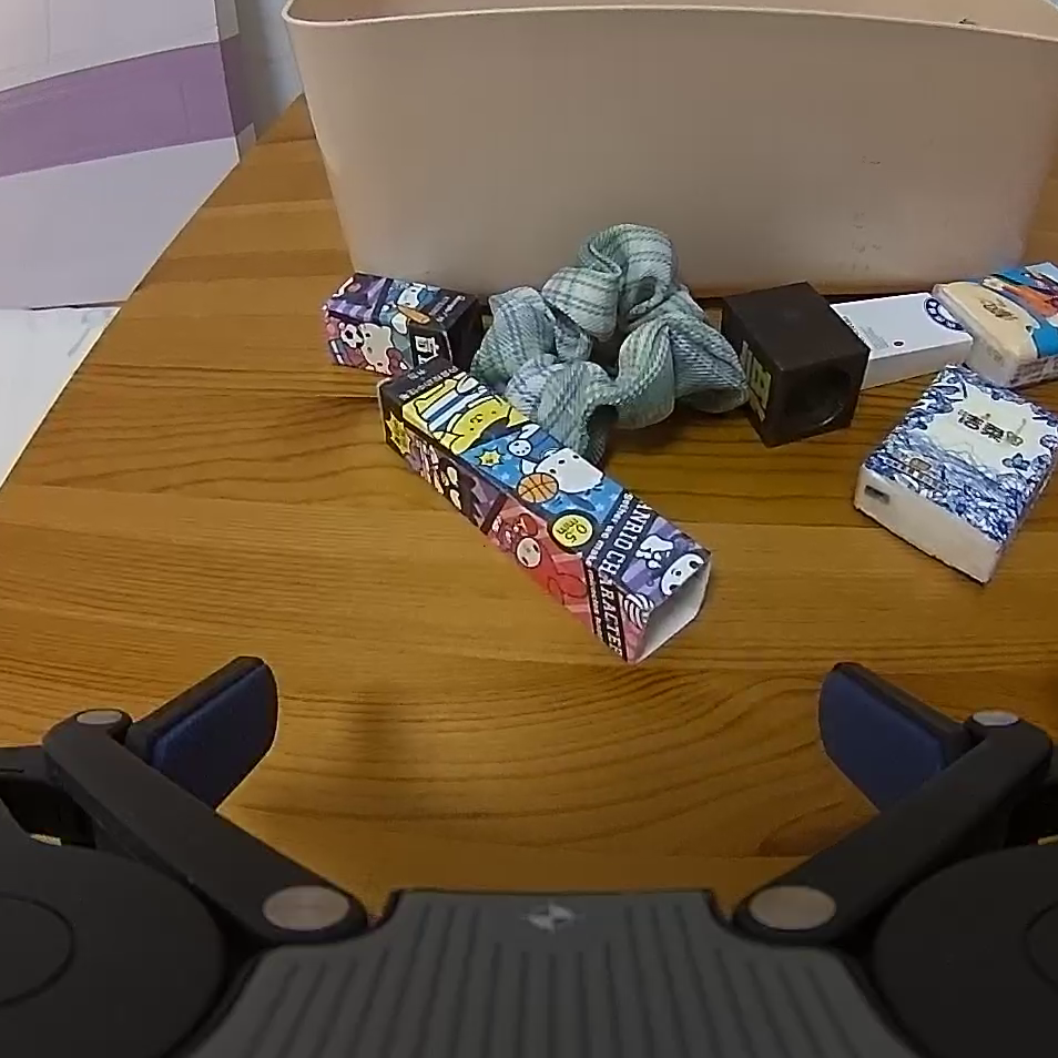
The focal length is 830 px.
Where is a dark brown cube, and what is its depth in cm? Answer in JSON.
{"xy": [795, 378], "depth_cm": 23.5}
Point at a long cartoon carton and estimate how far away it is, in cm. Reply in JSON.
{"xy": [546, 506], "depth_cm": 21.0}
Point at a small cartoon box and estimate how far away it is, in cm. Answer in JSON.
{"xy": [396, 319], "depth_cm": 27.0}
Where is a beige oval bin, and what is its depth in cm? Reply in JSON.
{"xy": [684, 112], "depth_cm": 23.5}
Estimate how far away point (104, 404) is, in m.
0.286
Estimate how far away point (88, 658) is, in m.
0.207
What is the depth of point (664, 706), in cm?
19.4
